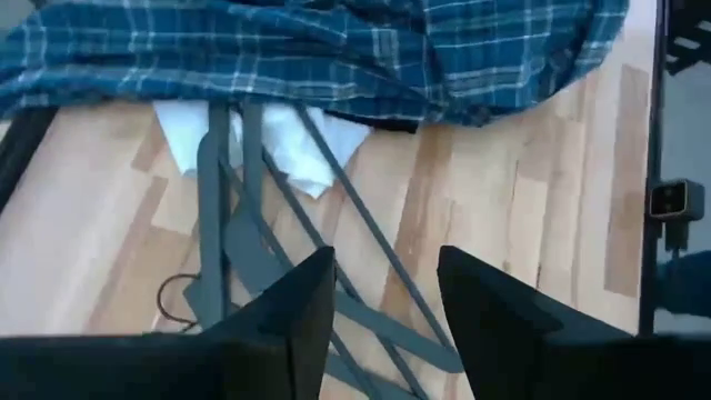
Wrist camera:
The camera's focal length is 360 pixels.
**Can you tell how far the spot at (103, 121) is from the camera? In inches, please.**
The camera is 15.5in from the spot at (103, 121).

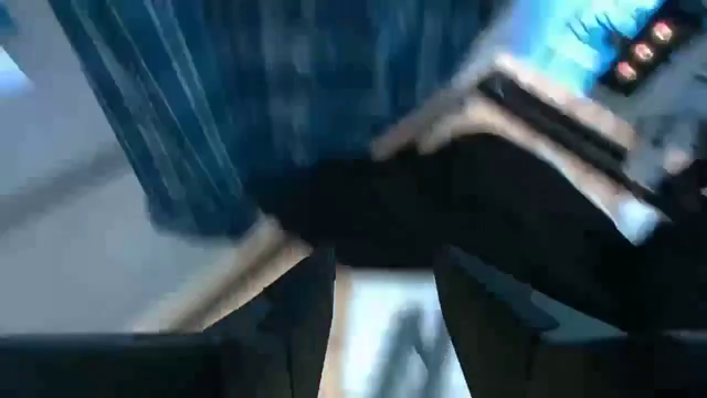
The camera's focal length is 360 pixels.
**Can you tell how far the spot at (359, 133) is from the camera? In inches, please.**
The camera is 19.1in from the spot at (359, 133).

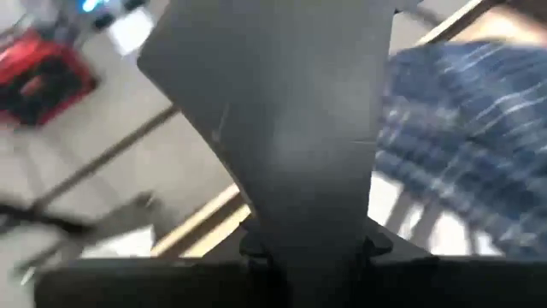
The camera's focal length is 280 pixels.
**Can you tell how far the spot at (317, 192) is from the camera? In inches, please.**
The camera is 2.6in from the spot at (317, 192).

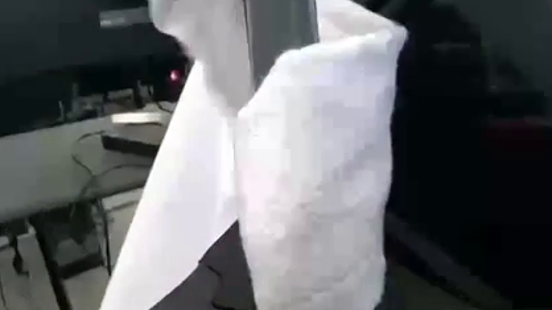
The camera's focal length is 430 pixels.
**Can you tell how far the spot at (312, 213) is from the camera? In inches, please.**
The camera is 2.6in from the spot at (312, 213).

